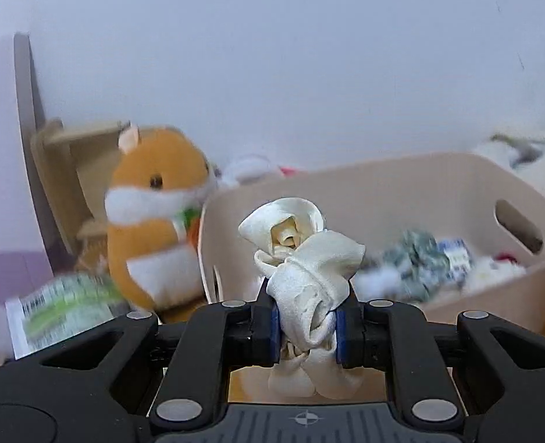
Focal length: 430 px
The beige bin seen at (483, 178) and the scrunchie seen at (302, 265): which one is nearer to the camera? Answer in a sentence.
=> Between the beige bin seen at (483, 178) and the scrunchie seen at (302, 265), the one that comes first in depth is the scrunchie.
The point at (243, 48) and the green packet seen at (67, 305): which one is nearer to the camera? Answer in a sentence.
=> Between the point at (243, 48) and the green packet seen at (67, 305), the one that comes first in depth is the green packet seen at (67, 305).
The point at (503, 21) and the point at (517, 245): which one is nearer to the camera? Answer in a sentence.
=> Between the point at (503, 21) and the point at (517, 245), the one that comes first in depth is the point at (517, 245).
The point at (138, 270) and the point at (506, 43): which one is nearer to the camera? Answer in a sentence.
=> Between the point at (138, 270) and the point at (506, 43), the one that comes first in depth is the point at (138, 270).
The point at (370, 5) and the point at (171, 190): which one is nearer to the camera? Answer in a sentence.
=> Between the point at (370, 5) and the point at (171, 190), the one that comes first in depth is the point at (171, 190).
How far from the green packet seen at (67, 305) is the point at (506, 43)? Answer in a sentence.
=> Taking depth into account, the point at (506, 43) and the green packet seen at (67, 305) are 63.9 cm apart.
